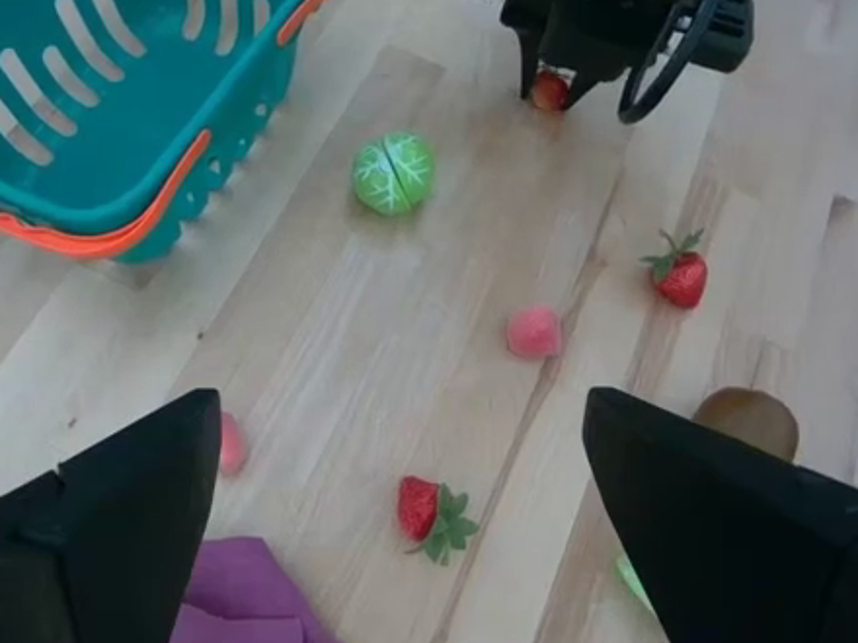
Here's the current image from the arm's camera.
Suppose a fan blew on the basket at pixel x=84, y=82 from the side that faces away from the centre of the picture. Which way would it get pushed, left or right?
Right.
After rotating the picture half a turn, is the small red fruit at pixel x=679, y=267 on the right or left of the green ball?
Left.
Which direction, left or right from the camera's perspective, does the small red fruit at pixel x=679, y=267 travel if someone pushes it directly toward the green ball?
Left.
